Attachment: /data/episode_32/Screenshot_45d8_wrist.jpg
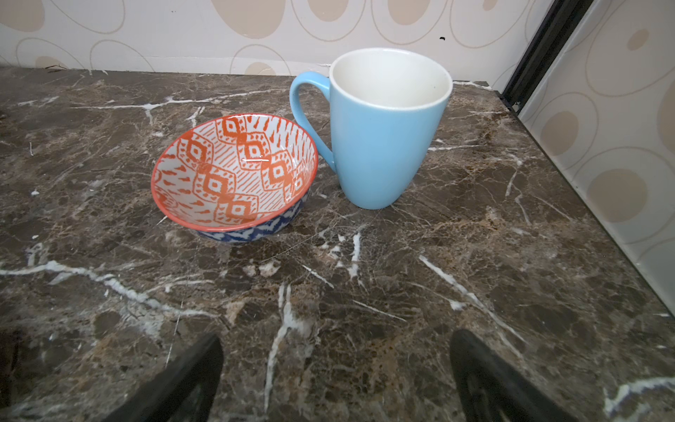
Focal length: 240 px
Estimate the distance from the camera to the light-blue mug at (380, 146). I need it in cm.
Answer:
15.8
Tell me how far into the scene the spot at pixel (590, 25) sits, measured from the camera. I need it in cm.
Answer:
30.4
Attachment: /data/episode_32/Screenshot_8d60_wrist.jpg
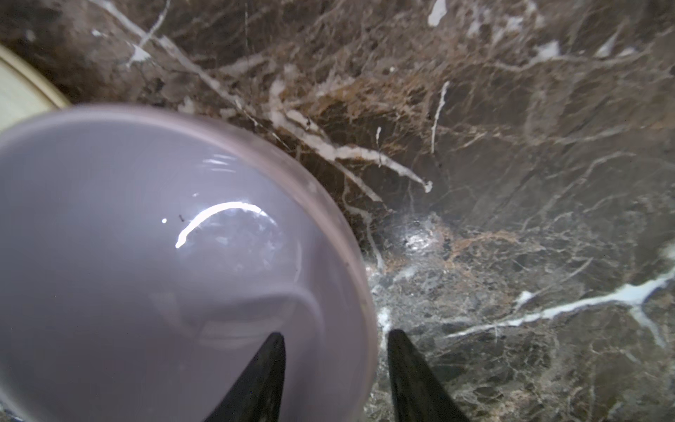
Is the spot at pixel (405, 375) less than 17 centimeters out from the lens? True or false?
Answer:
True
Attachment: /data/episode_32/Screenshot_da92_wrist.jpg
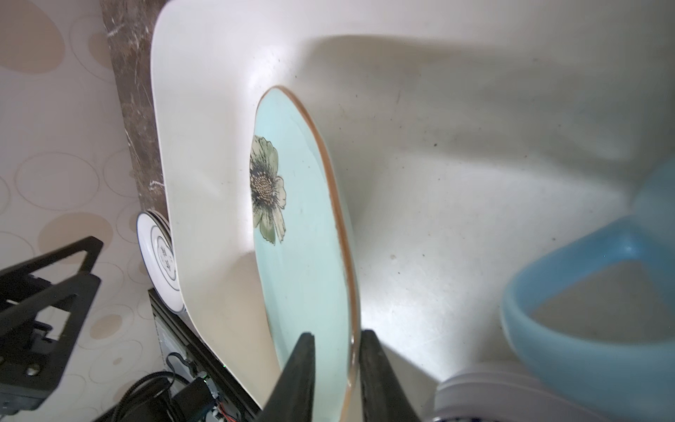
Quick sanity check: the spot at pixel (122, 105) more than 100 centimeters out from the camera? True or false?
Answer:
False
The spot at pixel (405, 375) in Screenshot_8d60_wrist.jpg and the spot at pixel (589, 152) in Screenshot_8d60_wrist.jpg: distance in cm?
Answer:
12.3
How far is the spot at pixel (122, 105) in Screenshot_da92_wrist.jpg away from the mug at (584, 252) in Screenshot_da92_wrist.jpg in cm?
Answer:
63.2
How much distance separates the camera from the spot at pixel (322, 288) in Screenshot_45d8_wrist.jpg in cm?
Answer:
18.0
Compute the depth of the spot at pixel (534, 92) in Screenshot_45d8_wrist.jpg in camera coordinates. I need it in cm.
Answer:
37.7
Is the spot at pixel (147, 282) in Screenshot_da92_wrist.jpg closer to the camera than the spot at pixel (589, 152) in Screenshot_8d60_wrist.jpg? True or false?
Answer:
False
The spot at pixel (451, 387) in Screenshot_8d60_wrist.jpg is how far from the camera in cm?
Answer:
15.0
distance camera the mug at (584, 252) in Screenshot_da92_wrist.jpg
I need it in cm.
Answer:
11.2
